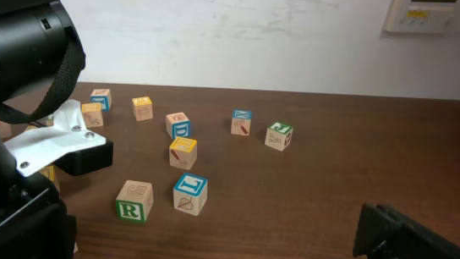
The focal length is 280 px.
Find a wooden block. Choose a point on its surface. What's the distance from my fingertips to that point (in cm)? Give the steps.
Where the fingertips would meet: pixel (200, 221), depth ≈ 9.5 cm
Wooden block: pixel (191, 186), depth ≈ 30.4 cm
Ahead = object depth - fingertip depth = 30.4 - 9.5 = 20.9 cm
Right of the fingertips ≈ -1.1 cm
Down from the fingertips ≈ 3.8 cm
Straight-line distance = √(ahead² + right² + down²) = √(20.9² + (-1.1)² + 3.8²) = 21.3 cm
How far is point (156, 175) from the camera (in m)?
0.365
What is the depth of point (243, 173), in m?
0.374
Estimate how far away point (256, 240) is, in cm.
28.2
